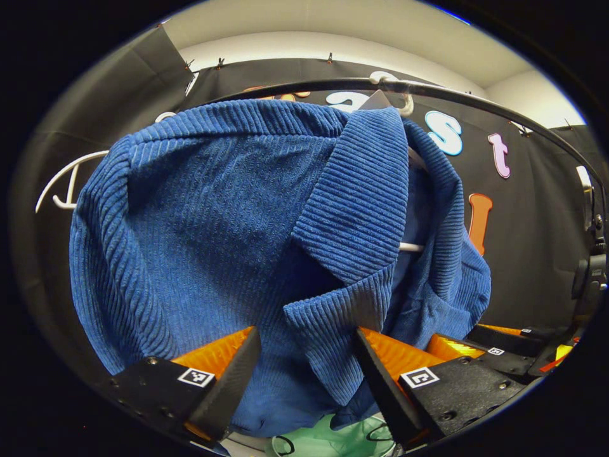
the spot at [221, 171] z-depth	9cm
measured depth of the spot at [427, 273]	16cm
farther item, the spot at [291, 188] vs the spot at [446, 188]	the spot at [446, 188]
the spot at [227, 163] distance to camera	9cm
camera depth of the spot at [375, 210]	10cm
